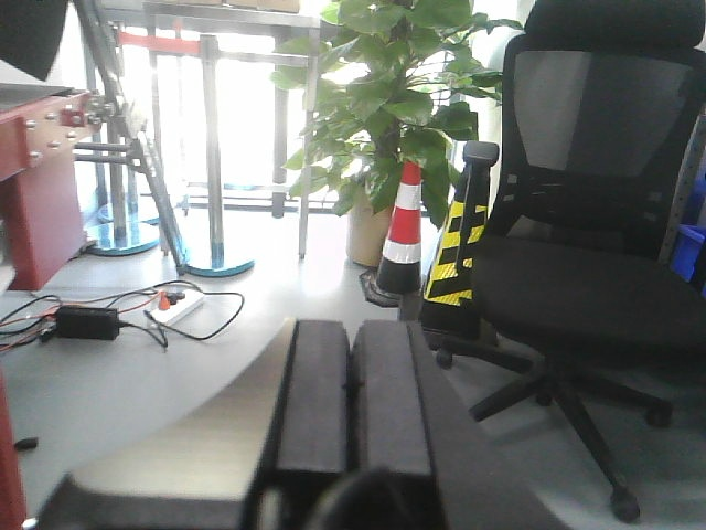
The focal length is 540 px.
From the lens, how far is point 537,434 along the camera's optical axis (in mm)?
1379

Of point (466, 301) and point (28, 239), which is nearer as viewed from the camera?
point (28, 239)

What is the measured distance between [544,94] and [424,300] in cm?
71.2

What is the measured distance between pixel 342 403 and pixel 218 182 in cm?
202.5

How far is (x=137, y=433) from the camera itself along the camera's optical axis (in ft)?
4.31

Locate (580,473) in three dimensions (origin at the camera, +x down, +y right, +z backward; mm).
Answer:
(545, 553, -1266)

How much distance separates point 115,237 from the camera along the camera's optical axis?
2277 mm

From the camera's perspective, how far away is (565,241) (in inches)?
58.10

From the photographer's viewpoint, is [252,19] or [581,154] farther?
[252,19]

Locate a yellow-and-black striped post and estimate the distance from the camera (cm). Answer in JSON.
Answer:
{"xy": [458, 254], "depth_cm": 136.4}

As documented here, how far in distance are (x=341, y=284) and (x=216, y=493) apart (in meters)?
2.03

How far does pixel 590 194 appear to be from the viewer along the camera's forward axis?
1.40 meters

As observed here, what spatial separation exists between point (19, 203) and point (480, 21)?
4.670 ft

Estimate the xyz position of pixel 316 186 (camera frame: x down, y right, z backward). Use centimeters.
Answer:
(-21.0, -10.3, -217.8)

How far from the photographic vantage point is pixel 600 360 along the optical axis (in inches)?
41.33

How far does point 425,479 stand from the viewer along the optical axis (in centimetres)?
7.1

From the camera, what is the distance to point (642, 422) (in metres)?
1.45

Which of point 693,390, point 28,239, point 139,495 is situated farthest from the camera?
point 693,390
